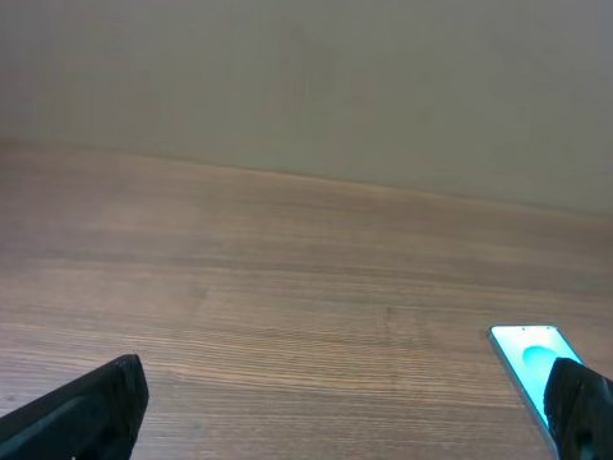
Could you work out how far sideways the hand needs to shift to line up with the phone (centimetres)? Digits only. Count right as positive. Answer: 15.4
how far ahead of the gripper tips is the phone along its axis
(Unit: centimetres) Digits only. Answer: 20.9
